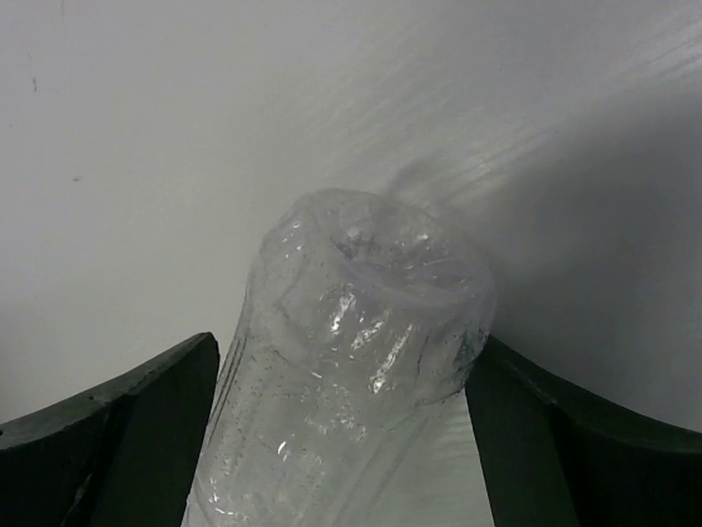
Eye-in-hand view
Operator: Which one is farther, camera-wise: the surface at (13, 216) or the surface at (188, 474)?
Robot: Looks like the surface at (13, 216).
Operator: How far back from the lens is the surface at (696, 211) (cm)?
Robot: Close to 11.2 centimeters.
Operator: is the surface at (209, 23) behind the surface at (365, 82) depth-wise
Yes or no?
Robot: Yes.
